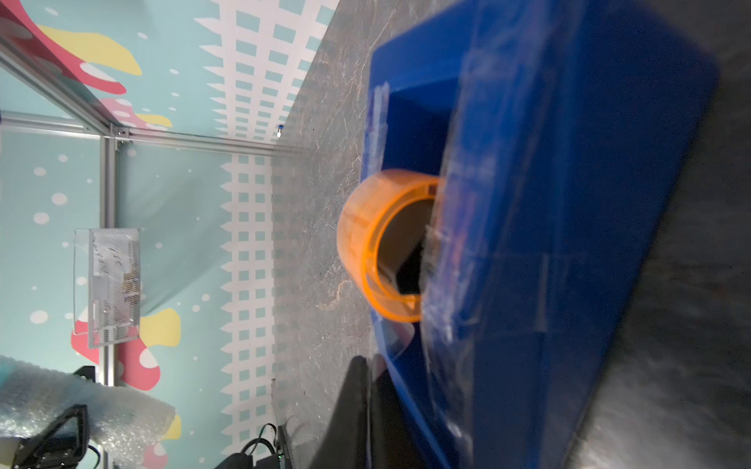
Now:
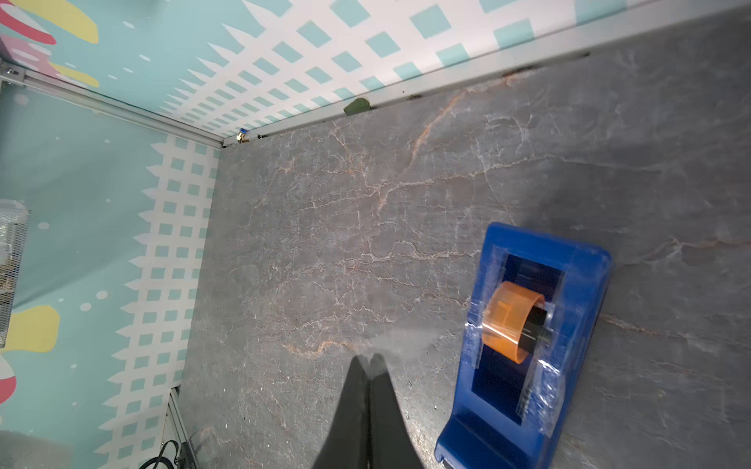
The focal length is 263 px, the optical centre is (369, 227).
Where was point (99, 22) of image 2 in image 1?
[130, 47]
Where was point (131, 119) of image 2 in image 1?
[202, 148]
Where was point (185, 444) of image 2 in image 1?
[281, 428]
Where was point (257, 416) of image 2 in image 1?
[311, 387]
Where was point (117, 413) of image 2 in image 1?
[233, 400]
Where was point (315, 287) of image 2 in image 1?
[327, 230]
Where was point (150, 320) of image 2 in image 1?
[245, 317]
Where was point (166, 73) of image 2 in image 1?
[196, 82]
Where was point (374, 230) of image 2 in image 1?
[358, 126]
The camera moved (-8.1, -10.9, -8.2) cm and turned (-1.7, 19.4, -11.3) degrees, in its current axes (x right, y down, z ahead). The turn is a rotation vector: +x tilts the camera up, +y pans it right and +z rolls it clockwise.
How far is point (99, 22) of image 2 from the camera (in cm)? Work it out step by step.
Match in image 1: (130, 47)
Lens distortion: small, but non-square pixels can throw off triangulation
Depth by eye ~ 35.7 cm
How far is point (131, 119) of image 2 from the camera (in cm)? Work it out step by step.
Match in image 1: (202, 148)
Lens distortion: small
With the camera's turn undone = (202, 148) rotated by (1.7, -19.4, 11.3) degrees = (62, 56)
Disparity in x = 62 - 131 = -69 px
Pixels from centre = 62 - 369 = -307 px
Depth = (focal length * move right - pixels from centre * move ahead) / disparity = (263 * (-8.1) - (-307) * (-8.2)) / (-69) = (-2130.3 - 2517.4) / (-69) = -4647.7 / (-69) = 67.4 cm
